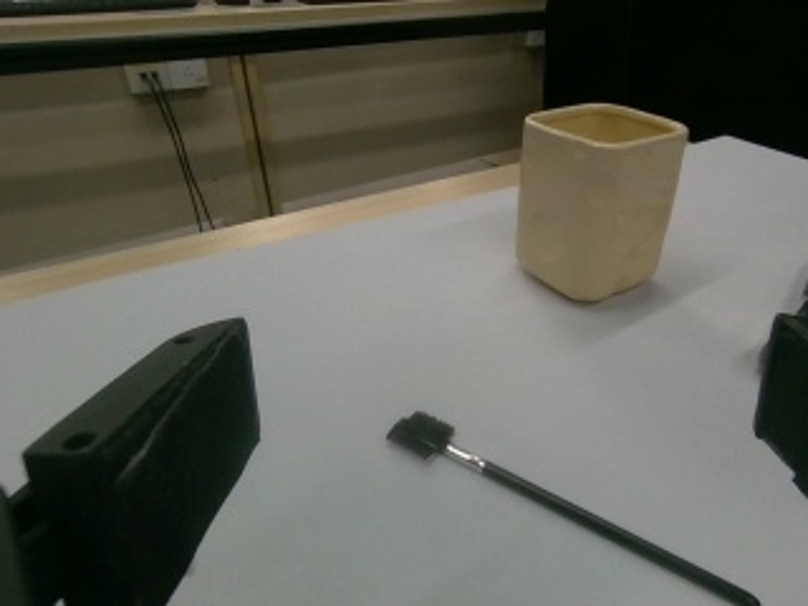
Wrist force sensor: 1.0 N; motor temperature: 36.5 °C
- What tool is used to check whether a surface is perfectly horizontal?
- A spirit level
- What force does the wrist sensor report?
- 1.0 N
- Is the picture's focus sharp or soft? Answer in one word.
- Soft
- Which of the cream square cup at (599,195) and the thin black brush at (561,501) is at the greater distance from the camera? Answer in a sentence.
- I think the cream square cup.
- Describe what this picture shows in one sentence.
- A robot gripper's dark jaws are open over a pale tabletop that holds a thin black brush and a cream, square-sided cup.
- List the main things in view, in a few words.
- Cup, brush, gripper jaws, table, wall outlet, cables
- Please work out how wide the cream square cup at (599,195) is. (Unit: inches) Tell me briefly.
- About 3.8 inches.
